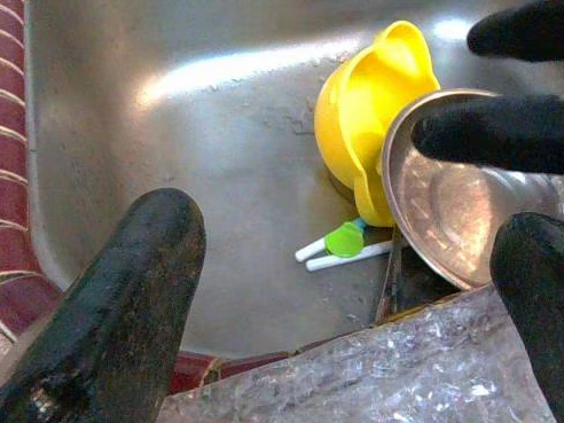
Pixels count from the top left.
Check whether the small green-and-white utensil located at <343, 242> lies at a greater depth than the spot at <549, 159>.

Yep.

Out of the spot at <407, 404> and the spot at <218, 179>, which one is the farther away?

The spot at <218, 179> is deeper.

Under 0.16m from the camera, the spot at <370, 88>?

Nope.

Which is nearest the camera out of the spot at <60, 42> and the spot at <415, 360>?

The closer one is the spot at <415, 360>.

